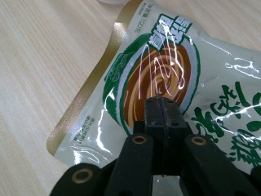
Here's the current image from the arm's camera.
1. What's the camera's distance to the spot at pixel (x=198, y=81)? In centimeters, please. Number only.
11.1
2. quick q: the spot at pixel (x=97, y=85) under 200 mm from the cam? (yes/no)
Yes.
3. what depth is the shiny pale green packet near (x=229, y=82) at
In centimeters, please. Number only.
10.7
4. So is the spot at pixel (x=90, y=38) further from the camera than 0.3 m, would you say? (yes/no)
No.
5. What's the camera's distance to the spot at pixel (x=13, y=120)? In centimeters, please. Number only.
11.7
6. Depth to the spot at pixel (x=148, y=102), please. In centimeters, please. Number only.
9.2
